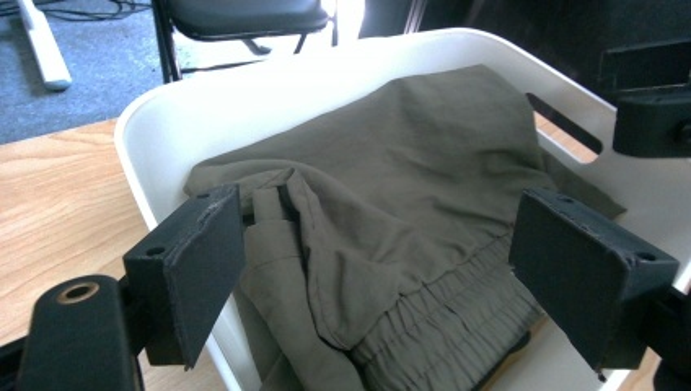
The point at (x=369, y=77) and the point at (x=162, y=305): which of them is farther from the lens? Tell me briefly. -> It's the point at (x=369, y=77).
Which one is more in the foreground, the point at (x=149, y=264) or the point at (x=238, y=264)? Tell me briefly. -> Looks like the point at (x=149, y=264).
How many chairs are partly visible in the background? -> There is one chair partly visible in the background.
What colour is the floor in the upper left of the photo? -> Blue-grey.
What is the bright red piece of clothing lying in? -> The clothing is olive-grey; it lies in a white bin.
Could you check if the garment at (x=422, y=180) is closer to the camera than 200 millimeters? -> no
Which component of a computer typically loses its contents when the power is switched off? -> Random-access memory (RAM).
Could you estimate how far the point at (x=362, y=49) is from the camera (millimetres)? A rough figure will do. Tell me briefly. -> Its depth is about 230 millimeters.
